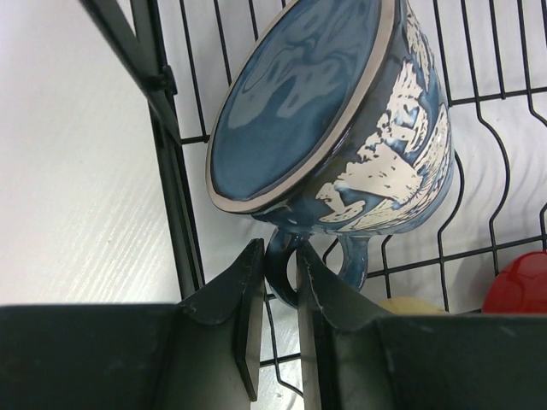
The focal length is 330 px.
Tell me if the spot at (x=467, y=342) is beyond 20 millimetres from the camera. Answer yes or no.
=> Yes.
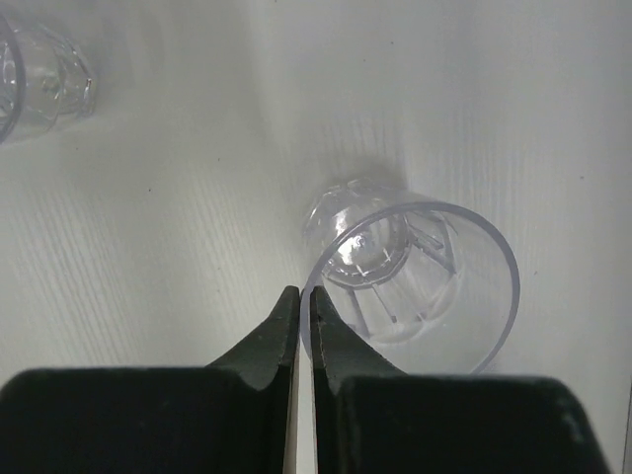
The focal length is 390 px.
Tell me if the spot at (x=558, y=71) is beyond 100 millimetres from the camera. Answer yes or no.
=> Yes.
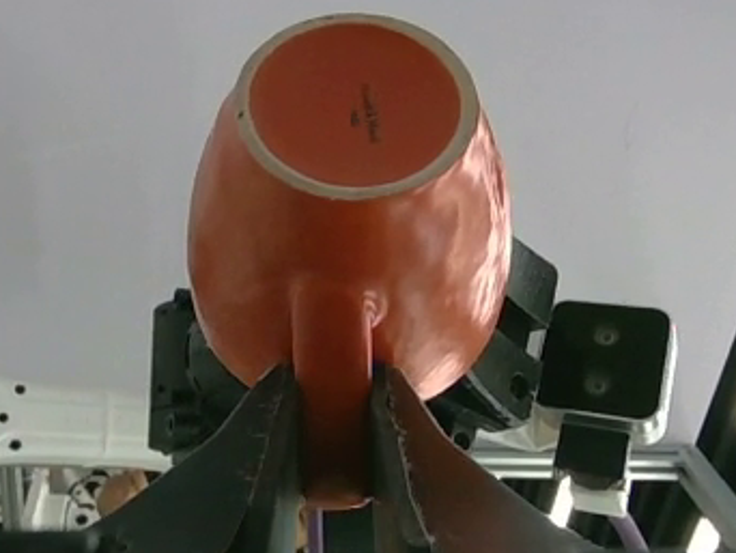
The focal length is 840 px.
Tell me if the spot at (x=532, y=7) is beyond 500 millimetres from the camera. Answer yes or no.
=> Yes.
